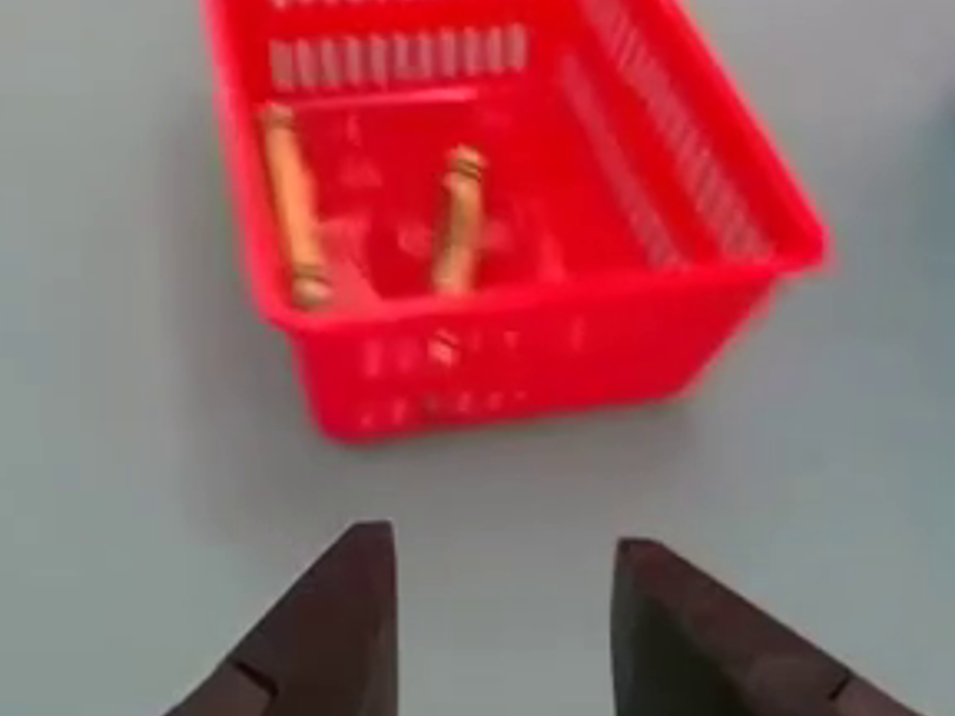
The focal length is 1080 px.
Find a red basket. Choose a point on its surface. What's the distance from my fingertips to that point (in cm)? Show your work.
Where the fingertips would meet: pixel (517, 589), depth ≈ 10.9 cm
Red basket: pixel (479, 299), depth ≈ 19.9 cm
Forward = object depth - fingertip depth = 19.9 - 10.9 = 9.0 cm
Right of the fingertips ≈ 0.2 cm
Down from the fingertips ≈ -3.8 cm
Straight-line distance = sqrt(forward^2 + right^2 + down^2) = sqrt(9.0^2 + 0.2^2 + (-3.8)^2) = 9.8 cm
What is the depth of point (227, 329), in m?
0.268
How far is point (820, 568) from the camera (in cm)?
23.3
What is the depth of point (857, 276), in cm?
29.2
